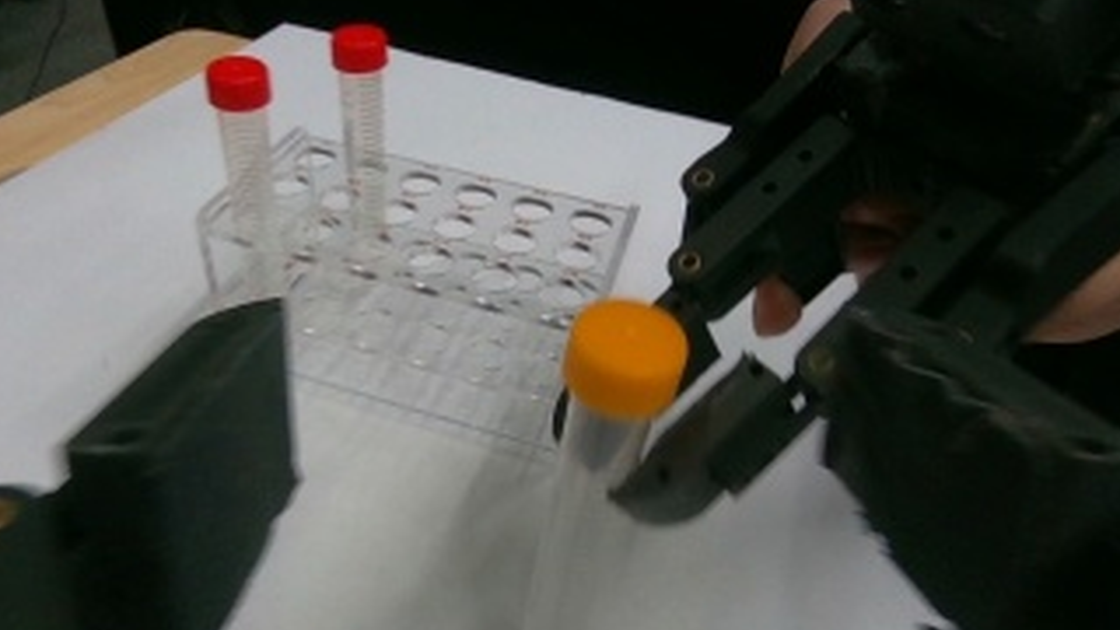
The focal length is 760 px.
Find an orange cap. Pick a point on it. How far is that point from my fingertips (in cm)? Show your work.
Where the fingertips would meet: pixel (560, 367), depth ≈ 11.2 cm
Orange cap: pixel (628, 341), depth ≈ 13.2 cm
Ahead = object depth - fingertip depth = 13.2 - 11.2 = 2.0 cm
Right of the fingertips ≈ 1.4 cm
Down from the fingertips ≈ -0.3 cm
Straight-line distance = sqrt(ahead^2 + right^2 + down^2) = sqrt(2.0^2 + 1.4^2 + (-0.3)^2) = 2.5 cm
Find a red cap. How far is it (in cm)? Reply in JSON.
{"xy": [239, 92], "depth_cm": 24.7}
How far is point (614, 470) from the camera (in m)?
0.147
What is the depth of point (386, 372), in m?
0.304
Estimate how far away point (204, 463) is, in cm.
7.7
